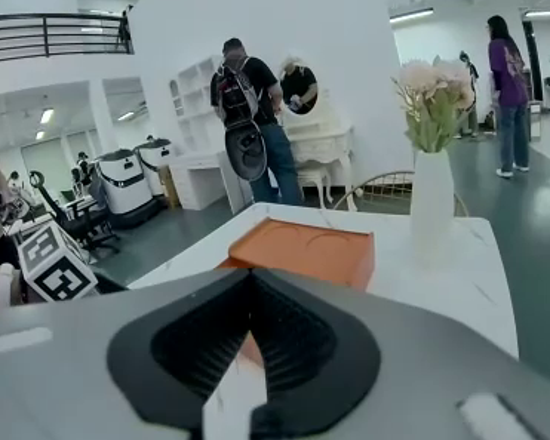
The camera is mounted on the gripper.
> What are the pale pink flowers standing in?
A white vase on the table
> distance from camera to pixel (94, 52) in m? No need to be exact.
2.3
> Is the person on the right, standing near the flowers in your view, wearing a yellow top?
No, it's purple.
> What depth does the camera see the box located at (301, 249) at in m? No need to be exact.
0.4
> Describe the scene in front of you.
Your gripper is over a white table that holds an orange tray and a white vase of pale flowers. Behind it, a person with a backpack stands by a white dressing table with a mirror, and someone in a purple top stands to the right. On the left there are office chairs, large white and black machines and a cube with black-and-white markers.
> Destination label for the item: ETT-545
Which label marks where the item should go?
The item should go to ETT-545.
> How far does pixel (232, 148) lie from the point of view of this shot in m? No need to be exact.
1.6
